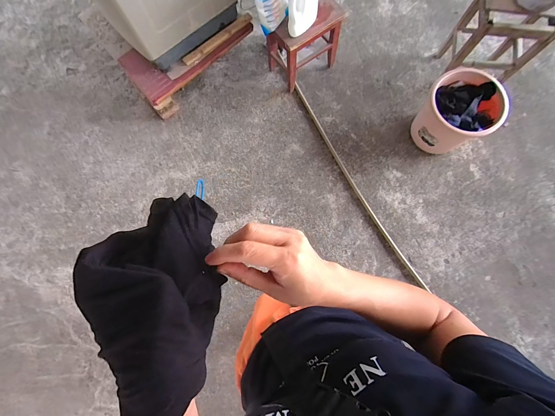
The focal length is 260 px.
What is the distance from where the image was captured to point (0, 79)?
1.557 m

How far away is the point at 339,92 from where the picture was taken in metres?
1.530

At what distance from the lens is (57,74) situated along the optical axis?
1577mm

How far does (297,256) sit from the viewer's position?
8.43 inches

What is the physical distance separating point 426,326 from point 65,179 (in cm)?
179.1

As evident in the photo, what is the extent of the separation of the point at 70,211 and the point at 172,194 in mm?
548

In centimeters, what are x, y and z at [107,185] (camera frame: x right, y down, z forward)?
(-93.1, -12.2, 145.6)

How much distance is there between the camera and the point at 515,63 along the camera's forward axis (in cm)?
139.9

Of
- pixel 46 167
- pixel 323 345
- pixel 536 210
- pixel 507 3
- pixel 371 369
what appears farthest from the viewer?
pixel 46 167

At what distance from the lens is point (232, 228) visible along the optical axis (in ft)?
4.527

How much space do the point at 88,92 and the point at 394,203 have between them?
184.8cm

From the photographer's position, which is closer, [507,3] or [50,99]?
[507,3]

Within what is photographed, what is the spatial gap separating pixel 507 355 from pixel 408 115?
4.905 feet

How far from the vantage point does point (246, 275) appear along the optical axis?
0.229 meters

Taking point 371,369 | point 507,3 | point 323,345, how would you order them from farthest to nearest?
point 507,3 → point 323,345 → point 371,369

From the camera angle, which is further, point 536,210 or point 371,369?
point 536,210

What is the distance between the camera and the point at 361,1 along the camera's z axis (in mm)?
1644

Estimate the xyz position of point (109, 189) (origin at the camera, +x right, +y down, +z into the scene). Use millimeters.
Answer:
(-919, -103, 1456)

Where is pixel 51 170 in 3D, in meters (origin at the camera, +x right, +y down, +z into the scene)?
(-1.249, -0.210, 1.475)

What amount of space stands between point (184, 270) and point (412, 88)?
171.4cm

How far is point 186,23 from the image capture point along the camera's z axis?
1.215 metres

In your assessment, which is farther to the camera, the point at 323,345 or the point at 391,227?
the point at 391,227

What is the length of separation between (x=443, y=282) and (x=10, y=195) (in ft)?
7.533
